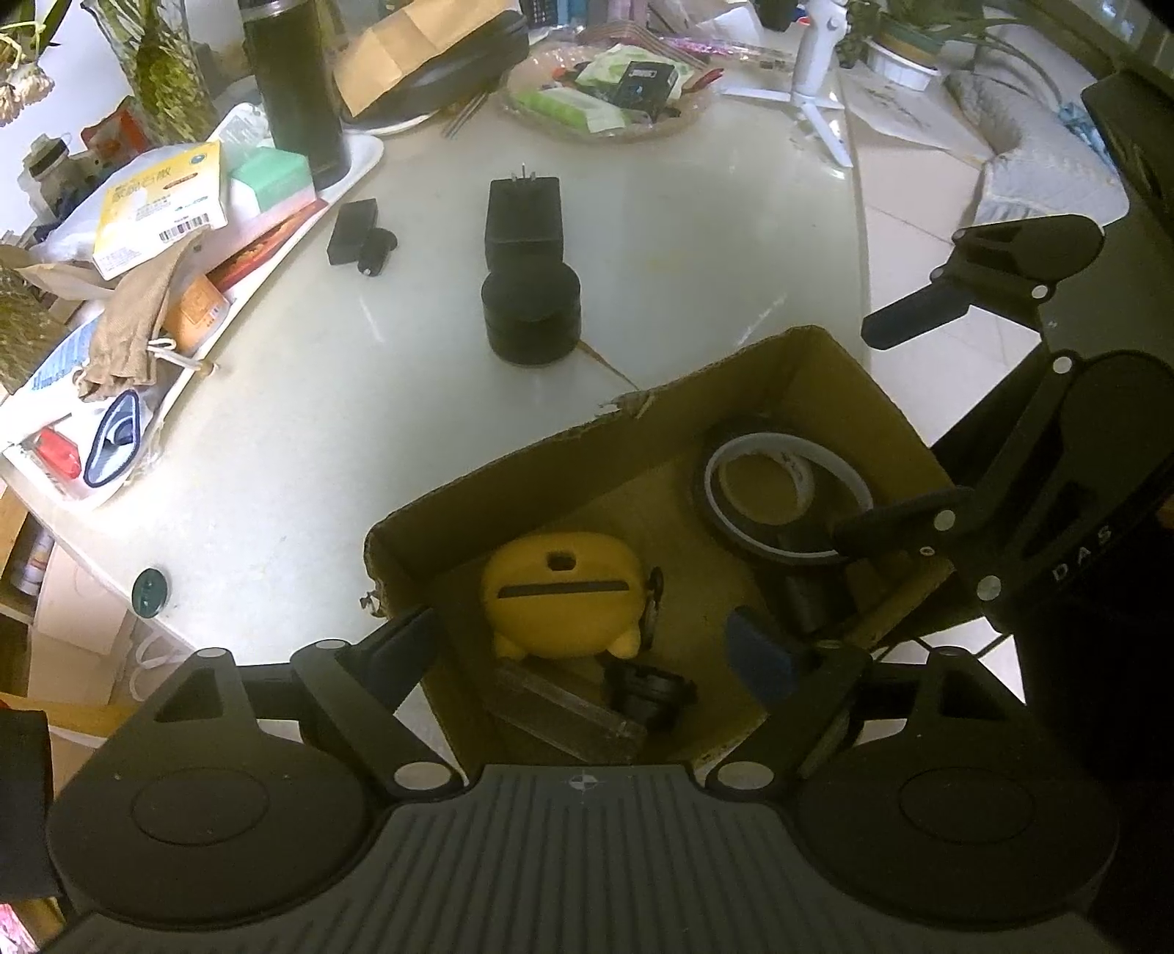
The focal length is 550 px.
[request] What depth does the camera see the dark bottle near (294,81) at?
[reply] 12.2 inches.
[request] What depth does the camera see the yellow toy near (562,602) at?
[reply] 8.6 inches.
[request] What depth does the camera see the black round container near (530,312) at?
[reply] 11.4 inches.
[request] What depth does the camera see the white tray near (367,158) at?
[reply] 16.4 inches.
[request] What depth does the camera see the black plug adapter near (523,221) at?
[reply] 13.8 inches.
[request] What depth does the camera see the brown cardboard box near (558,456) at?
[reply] 8.8 inches.
